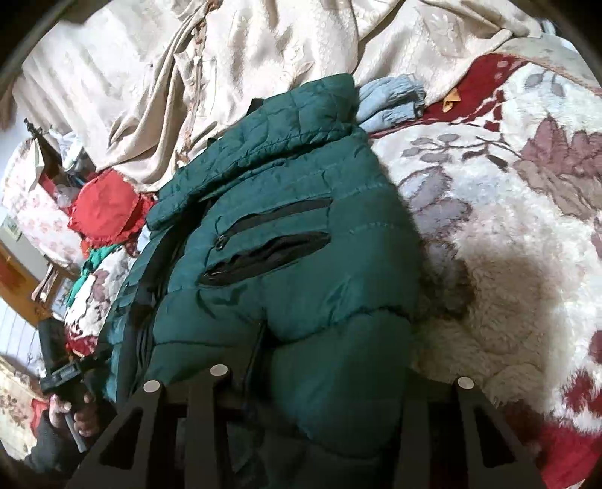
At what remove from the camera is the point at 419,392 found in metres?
0.065

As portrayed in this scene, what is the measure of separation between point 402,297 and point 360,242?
3.6cm

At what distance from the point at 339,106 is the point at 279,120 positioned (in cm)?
8.3

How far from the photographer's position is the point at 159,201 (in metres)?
0.380

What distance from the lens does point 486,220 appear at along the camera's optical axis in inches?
4.20

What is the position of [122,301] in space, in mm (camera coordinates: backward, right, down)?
(-298, -301, 58)

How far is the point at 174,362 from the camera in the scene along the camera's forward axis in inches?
5.01

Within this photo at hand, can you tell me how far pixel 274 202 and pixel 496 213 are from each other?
168 millimetres

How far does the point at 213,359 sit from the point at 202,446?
0.255 ft

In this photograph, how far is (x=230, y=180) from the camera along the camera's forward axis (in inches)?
11.29

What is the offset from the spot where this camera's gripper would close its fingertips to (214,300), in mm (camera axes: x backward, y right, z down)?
(-16, -60, -14)

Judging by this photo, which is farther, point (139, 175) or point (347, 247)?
point (139, 175)

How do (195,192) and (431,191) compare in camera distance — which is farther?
(195,192)

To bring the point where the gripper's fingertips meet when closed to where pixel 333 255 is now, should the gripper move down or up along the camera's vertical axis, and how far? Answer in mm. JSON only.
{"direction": "up", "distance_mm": 42}

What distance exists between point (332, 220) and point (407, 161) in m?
0.113

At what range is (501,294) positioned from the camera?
0.269ft

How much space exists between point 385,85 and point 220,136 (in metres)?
0.382

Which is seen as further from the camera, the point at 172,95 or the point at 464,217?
the point at 172,95

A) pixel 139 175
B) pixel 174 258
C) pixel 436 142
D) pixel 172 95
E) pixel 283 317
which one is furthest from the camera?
pixel 139 175

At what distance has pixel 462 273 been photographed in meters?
0.099

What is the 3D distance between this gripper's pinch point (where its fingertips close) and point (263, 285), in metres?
0.035

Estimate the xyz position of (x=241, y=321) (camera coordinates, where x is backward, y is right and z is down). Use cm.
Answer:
(-12.6, -3.5, 3.2)

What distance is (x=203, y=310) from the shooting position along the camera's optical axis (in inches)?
5.64

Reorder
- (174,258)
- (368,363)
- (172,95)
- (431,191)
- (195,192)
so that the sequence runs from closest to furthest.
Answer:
(368,363)
(431,191)
(174,258)
(195,192)
(172,95)

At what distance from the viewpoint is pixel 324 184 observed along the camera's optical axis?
0.170 metres

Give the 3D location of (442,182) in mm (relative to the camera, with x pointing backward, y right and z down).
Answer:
(-143, 104, -63)

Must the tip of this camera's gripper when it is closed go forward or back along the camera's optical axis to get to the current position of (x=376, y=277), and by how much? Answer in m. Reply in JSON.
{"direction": "back", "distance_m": 0.035}
